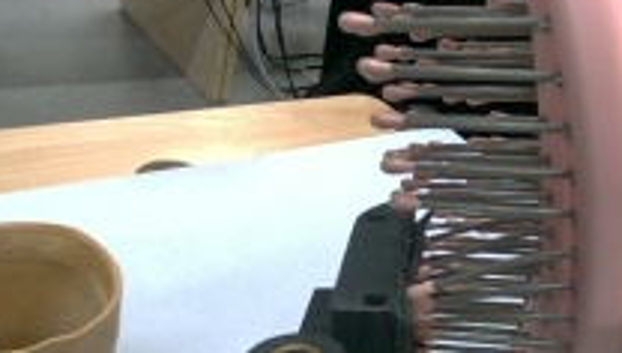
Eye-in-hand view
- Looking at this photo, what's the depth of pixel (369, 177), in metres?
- 0.492 metres
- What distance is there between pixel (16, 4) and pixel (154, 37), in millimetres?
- 372 millimetres
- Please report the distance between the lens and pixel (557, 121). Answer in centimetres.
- 7.2 centimetres
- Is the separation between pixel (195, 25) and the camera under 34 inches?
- nope
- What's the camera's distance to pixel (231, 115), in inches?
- 22.2 inches
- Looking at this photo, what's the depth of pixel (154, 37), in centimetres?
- 200.3 centimetres
